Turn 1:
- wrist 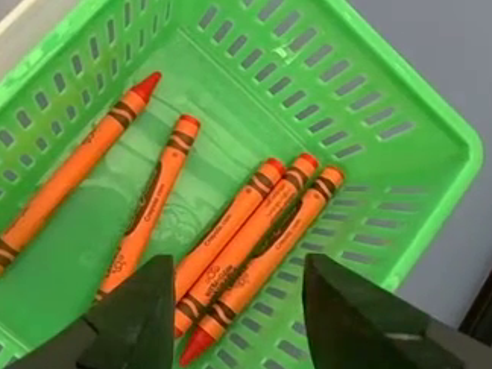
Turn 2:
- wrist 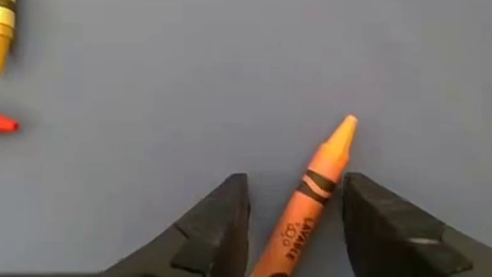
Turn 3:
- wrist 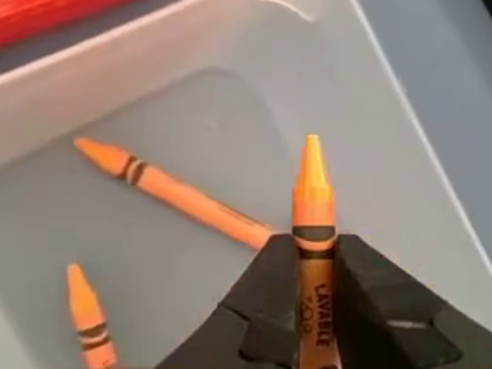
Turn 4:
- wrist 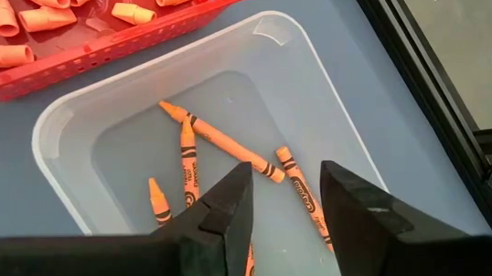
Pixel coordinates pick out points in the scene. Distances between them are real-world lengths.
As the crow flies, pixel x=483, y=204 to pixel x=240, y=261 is 0.29 m.
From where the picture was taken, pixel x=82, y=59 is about 0.13 m away.
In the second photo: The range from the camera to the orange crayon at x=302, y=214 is 0.10 m.
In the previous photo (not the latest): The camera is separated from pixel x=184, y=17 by 0.14 m.
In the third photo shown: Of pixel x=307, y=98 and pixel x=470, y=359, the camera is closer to pixel x=470, y=359.
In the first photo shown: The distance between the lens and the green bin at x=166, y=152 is 0.17 m.
